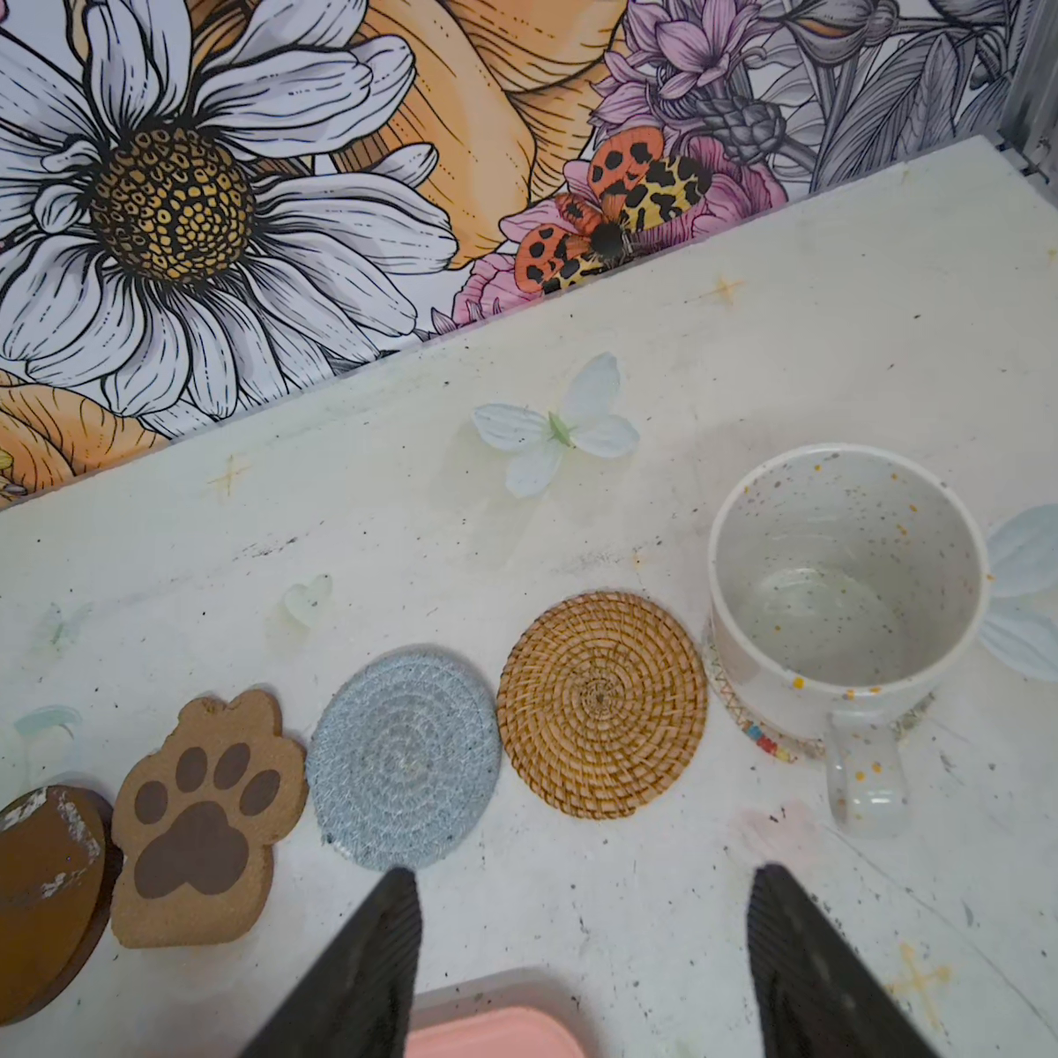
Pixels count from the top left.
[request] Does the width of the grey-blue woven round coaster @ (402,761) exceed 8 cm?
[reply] yes
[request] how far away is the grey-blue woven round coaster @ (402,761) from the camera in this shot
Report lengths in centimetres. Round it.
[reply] 31
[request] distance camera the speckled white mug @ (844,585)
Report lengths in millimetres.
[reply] 284
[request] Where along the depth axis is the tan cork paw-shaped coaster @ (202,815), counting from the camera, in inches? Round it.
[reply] 12
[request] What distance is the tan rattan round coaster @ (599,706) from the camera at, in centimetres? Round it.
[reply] 30
